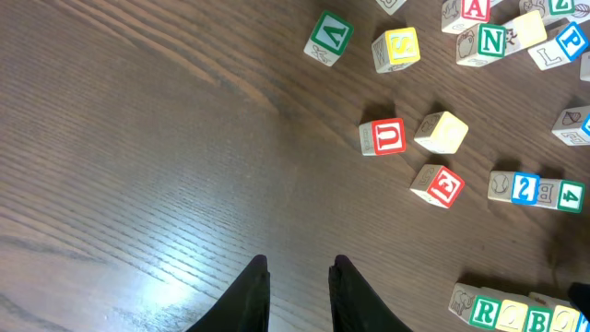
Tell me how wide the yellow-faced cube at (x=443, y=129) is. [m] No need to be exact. 0.04 metres
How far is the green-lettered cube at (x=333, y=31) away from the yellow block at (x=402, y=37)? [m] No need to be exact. 0.06 metres
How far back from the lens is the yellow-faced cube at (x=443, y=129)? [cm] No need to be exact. 27 centimetres
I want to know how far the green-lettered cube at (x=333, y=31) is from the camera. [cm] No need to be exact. 25 centimetres
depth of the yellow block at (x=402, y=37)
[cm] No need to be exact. 26 centimetres
